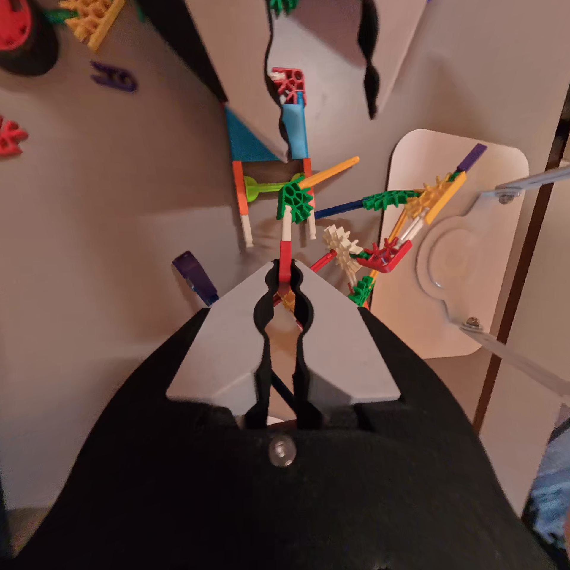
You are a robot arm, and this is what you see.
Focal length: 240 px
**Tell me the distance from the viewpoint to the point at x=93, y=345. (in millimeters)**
186 mm

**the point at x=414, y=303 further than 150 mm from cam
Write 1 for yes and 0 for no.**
1

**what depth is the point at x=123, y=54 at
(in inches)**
6.1 in

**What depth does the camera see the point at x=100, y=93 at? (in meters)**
0.155 m

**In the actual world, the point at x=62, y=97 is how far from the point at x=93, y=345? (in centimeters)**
17.0 cm

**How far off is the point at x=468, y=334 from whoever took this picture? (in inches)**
9.6 in

